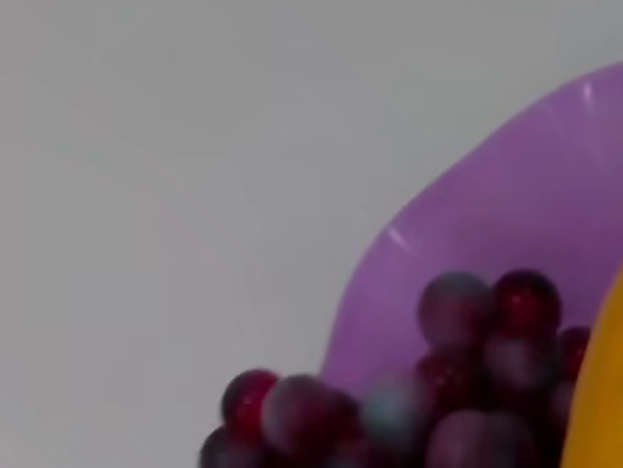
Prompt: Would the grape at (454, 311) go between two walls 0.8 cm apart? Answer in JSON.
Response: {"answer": false}

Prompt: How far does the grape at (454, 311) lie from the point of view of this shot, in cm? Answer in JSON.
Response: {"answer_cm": 29.2}

